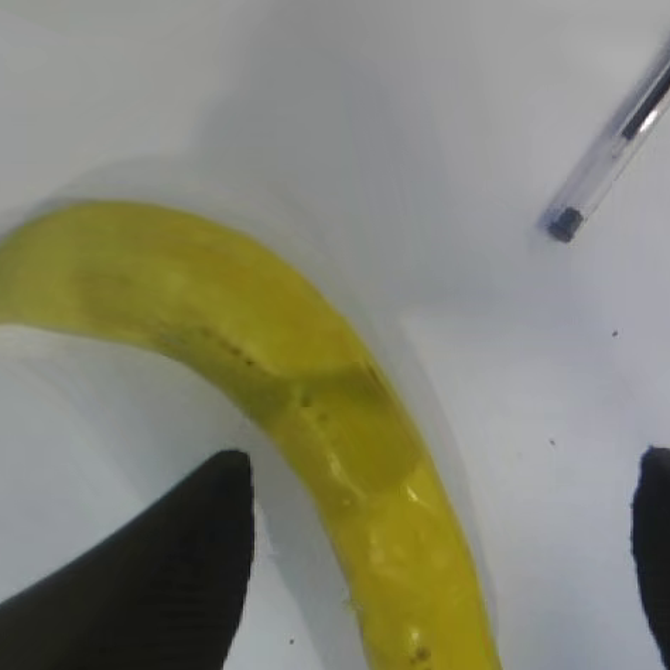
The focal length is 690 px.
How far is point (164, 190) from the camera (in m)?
0.190
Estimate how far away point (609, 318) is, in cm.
22.2
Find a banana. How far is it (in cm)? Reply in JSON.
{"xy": [166, 281], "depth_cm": 15.7}
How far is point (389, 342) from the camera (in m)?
0.205
